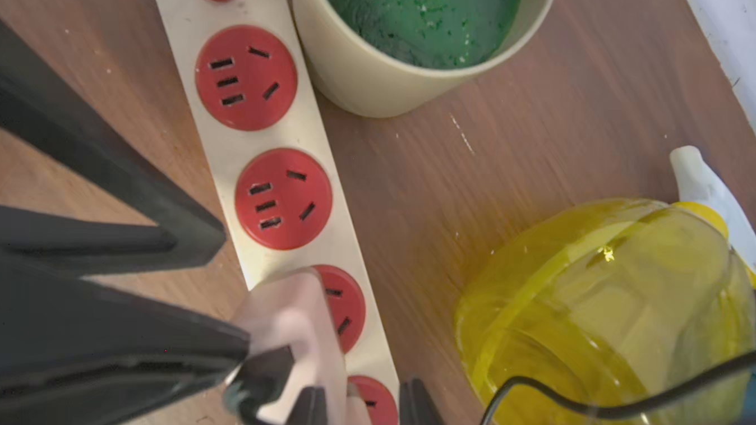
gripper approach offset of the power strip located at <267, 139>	8.0 centimeters
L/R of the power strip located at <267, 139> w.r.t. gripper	left
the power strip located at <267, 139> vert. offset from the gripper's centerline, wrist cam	up by 3.7 centimeters
